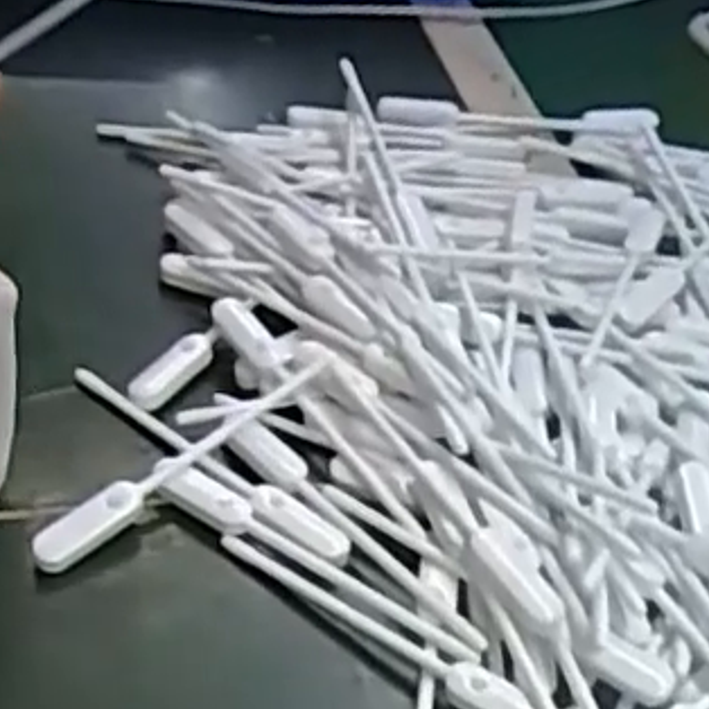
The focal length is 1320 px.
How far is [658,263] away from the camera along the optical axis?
0.617 m

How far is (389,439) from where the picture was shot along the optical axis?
524 millimetres

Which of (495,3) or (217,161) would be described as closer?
(217,161)

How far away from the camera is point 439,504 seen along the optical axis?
19.53 inches

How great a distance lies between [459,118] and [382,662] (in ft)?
1.188

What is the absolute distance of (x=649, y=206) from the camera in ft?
2.198

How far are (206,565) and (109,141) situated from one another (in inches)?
11.98

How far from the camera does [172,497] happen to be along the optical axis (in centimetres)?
49.8

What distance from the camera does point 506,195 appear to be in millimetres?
640

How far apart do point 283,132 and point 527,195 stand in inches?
5.85

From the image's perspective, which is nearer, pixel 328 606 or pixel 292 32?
pixel 328 606

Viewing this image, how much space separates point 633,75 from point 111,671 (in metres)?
0.566

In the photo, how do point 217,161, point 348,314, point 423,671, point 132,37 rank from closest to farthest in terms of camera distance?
point 423,671 < point 348,314 < point 217,161 < point 132,37

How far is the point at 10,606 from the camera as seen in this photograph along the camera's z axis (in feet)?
1.551

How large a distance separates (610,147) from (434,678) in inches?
14.55

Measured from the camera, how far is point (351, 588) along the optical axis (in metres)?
0.475

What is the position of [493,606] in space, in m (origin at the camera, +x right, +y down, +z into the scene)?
(0.048, 0.087, 0.458)

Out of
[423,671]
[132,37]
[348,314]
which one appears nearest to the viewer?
[423,671]

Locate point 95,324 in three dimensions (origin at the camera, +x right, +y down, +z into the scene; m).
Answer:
(-0.114, -0.014, 0.580)

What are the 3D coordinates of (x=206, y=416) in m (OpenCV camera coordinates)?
(-0.060, 0.025, 0.528)

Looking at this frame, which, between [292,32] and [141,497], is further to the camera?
[292,32]

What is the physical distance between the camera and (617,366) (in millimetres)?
562

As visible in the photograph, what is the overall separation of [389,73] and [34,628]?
0.418 m
